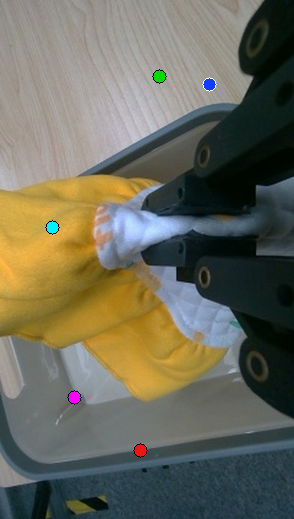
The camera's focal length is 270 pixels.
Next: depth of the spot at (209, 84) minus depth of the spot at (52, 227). 5.6 in
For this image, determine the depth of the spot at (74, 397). 11.0 in
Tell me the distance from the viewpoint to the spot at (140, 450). 7.1 in
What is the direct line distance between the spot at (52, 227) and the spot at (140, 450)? 6.6 in
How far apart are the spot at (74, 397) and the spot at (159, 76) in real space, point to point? 13.1 in
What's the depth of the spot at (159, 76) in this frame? 9.9 in
